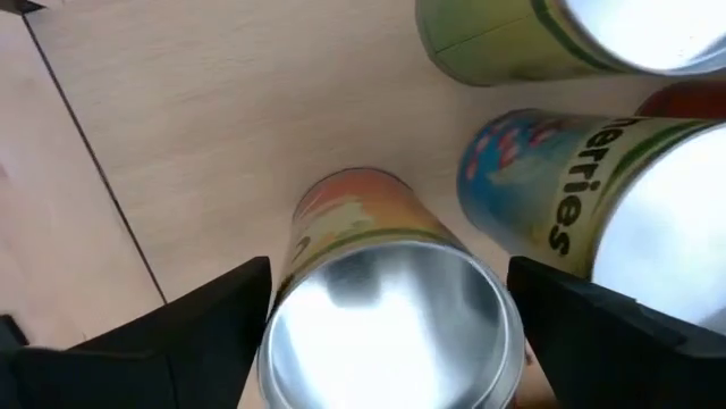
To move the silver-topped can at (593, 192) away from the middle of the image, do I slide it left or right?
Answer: Right
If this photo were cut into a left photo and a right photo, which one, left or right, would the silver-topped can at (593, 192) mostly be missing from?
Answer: Left
